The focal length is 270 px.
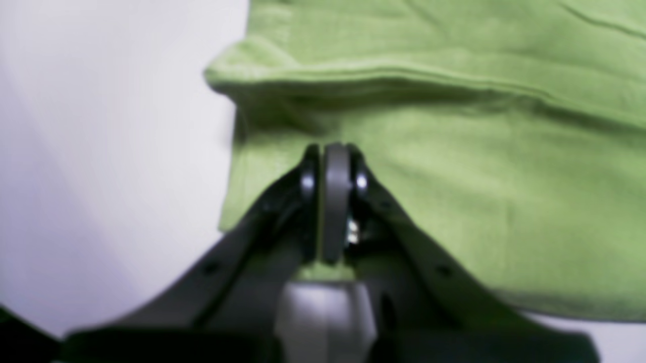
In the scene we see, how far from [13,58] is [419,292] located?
20.4cm

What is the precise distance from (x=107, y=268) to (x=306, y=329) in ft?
0.37

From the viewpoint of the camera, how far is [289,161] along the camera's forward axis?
12.5 centimetres

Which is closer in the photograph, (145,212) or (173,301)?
(173,301)

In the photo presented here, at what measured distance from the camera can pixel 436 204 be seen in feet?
0.43

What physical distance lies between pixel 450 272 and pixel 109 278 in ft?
0.56

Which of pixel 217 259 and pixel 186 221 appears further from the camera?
pixel 186 221

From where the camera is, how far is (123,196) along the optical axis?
139 mm

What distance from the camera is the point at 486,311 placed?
2.15 inches

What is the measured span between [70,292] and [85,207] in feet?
0.17

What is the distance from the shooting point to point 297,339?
0.437ft

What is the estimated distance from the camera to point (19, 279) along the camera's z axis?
15.6 centimetres

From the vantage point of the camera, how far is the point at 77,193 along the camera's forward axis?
0.14 metres

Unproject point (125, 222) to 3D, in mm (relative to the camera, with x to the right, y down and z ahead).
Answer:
(-105, 19, 141)

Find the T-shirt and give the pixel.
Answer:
(479, 191)

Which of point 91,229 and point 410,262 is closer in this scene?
point 410,262

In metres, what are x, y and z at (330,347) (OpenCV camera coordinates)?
(0.001, 0.079, 0.132)

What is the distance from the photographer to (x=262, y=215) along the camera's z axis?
8.3 cm
